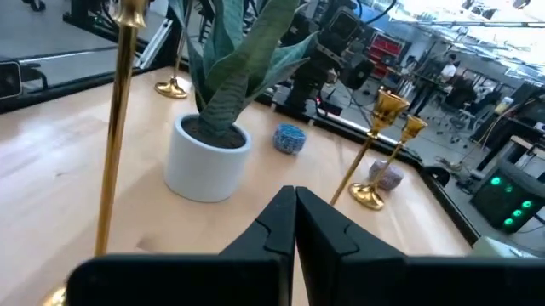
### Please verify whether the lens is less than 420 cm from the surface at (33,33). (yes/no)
yes

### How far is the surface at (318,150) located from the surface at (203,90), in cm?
about 36.6 cm

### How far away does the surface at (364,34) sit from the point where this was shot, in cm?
about 54.1 cm

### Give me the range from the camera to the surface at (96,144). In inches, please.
about 13.7 in

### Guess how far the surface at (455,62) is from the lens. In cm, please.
about 441.1 cm

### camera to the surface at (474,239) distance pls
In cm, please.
about 48.1 cm

